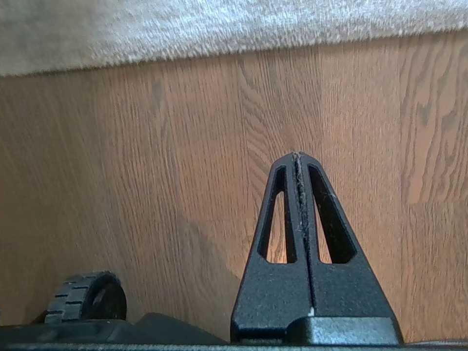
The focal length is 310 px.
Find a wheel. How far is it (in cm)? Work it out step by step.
Pixel: (90, 296)
Opposite edges: (54, 298), (125, 295)
Span in the image = sqrt((125 - 54)^2 + (298 - 295)^2) = 71 px
Actual span: about 11.0 cm
Distance = focal length * actual span / span in the image = 310 * 11.0 / 71 = 48.0 cm
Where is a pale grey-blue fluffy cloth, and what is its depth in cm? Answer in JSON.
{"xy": [23, 37], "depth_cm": 47.9}
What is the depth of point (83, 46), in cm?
47.9
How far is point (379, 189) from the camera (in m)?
0.52
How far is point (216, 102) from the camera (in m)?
0.50
